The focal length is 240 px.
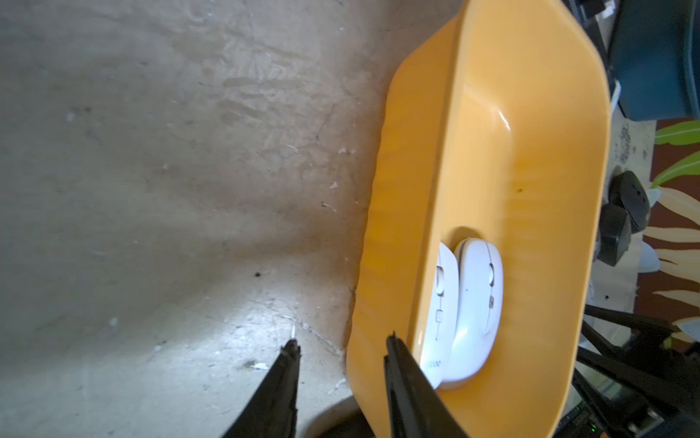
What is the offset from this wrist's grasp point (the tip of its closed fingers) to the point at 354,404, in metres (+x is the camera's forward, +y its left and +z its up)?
(0.069, -0.004, -0.069)

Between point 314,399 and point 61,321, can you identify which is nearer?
point 61,321

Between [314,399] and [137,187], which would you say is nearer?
[137,187]

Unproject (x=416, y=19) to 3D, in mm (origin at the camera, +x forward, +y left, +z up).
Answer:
(165, -46, 123)

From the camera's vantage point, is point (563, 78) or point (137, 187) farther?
point (563, 78)

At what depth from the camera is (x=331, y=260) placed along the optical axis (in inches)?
5.84

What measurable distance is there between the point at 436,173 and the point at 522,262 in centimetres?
16.1

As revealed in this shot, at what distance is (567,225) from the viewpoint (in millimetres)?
186

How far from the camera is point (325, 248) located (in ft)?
0.48

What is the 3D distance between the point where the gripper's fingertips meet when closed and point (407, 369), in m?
0.03

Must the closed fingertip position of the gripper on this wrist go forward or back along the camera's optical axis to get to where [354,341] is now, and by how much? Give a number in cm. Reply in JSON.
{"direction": "forward", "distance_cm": 5.1}

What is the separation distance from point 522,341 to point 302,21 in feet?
0.86

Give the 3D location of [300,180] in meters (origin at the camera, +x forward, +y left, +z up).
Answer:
(0.135, 0.026, 0.017)

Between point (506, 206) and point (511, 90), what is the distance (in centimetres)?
8.9

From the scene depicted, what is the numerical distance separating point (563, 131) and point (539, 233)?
0.08 metres

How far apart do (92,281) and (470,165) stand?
233 mm

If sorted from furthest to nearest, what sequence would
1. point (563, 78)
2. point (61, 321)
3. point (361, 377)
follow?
point (563, 78) > point (361, 377) > point (61, 321)

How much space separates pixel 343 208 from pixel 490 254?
124 mm

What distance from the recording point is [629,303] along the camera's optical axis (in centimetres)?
45.4

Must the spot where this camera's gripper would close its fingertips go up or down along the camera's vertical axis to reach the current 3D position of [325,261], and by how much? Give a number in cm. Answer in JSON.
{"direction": "up", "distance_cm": 2.4}

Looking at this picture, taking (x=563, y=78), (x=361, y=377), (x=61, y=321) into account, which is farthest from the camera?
(x=563, y=78)

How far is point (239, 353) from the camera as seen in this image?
0.13 m

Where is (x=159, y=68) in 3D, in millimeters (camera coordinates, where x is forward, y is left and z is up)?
(102, 79, 57)

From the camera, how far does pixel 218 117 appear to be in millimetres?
114

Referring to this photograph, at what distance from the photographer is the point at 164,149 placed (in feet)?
0.35

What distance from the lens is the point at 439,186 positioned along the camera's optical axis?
0.10 meters

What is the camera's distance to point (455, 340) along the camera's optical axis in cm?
17.1
